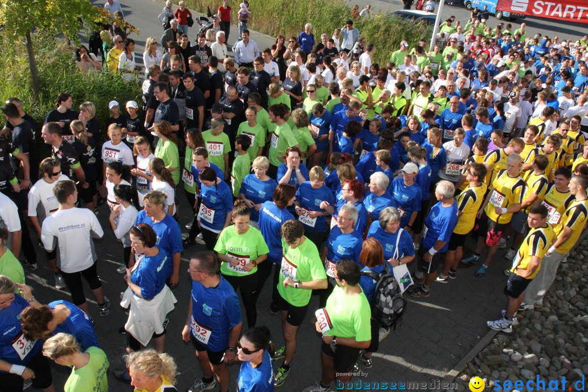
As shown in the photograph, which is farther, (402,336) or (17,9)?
(17,9)

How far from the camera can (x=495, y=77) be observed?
11590 millimetres

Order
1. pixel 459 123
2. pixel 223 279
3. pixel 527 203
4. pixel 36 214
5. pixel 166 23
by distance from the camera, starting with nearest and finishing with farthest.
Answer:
1. pixel 223 279
2. pixel 36 214
3. pixel 527 203
4. pixel 459 123
5. pixel 166 23

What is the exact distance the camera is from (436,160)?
7.36 metres

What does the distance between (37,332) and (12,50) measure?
341 inches

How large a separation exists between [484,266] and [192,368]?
4.73 m

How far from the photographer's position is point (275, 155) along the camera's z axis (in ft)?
24.1

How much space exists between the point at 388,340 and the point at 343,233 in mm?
1652

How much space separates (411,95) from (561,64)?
7.16m

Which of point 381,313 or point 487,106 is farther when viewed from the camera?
point 487,106

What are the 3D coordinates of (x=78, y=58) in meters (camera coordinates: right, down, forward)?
(-5.57, -3.56, 11.28)

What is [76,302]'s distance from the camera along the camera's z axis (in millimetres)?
5104

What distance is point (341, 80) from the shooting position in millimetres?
10084

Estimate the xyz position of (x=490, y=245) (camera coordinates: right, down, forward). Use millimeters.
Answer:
(3038, 762, 6725)

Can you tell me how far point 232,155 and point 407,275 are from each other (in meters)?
5.33

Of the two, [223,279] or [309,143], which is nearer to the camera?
[223,279]

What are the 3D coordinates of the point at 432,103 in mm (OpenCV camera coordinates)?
(2776, -1859, 8698)

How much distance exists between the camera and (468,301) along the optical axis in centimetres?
635

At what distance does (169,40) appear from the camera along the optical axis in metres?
12.0

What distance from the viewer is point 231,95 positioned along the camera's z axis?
7852 mm

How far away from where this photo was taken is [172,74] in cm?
822

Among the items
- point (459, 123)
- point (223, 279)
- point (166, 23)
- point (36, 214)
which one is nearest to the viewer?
point (223, 279)

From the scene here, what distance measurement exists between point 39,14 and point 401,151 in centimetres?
642
